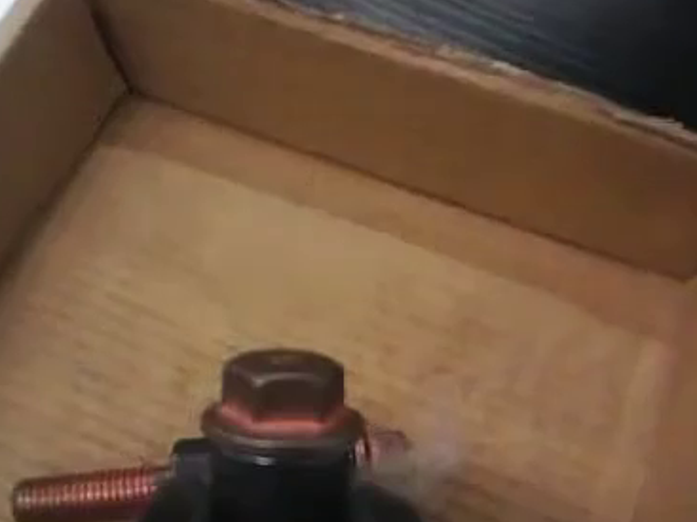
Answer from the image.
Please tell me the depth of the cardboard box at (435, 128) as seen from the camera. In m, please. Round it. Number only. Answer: 0.22
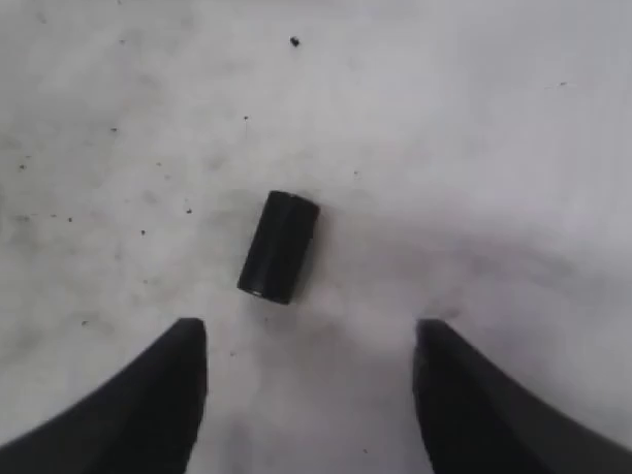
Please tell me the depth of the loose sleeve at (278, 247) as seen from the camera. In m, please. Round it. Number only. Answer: 0.16
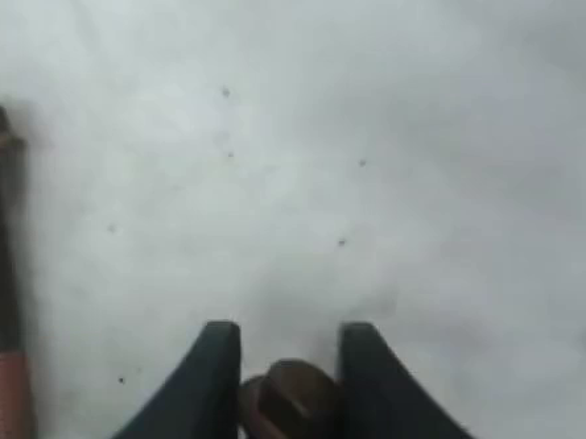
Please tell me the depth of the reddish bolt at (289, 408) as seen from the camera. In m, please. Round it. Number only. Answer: 0.10
